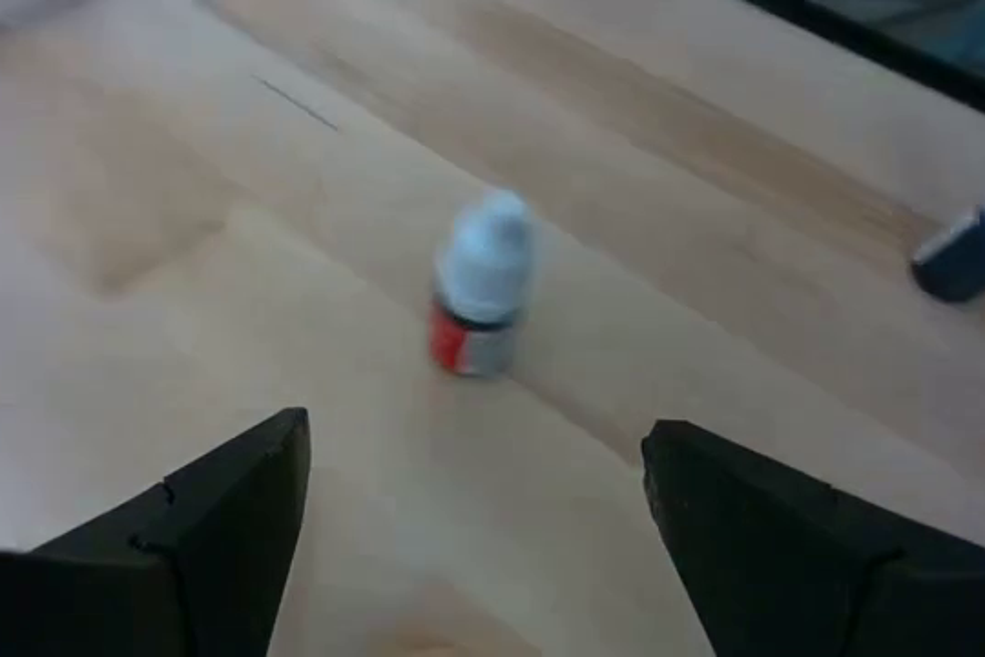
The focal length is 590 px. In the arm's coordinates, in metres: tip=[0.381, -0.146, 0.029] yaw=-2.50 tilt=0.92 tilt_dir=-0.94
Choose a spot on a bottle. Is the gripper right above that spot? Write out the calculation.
Bottle: pixel (480, 287)
Going straight down, the gripper lands at: (477, 469)
Offset right in the image ≈ -0.001 m
Offset up in the image ≈ 0.020 m
Image right, in the arm's axes = (cos(yaw), sin(yaw)) = (cos(-2.50), sin(-2.50)) = (-0.801, -0.598)
Image up, in the arm's axes = (-sin(yaw), cos(yaw)) = (0.598, -0.801)
Move = offset right × image right + offset up × image up = -0.001 × (-0.801, -0.598) + 0.020 × (0.598, -0.801) = (0.013, -0.015) m
New position = tip + move = (0.381, -0.146) + (0.013, -0.015) = (0.394, -0.161) m
Length of the move = √(0.013² + (-0.015)²) = 0.01985 m
Lined up (within 0.02 m)? 0.01985 < 0.02, so yes
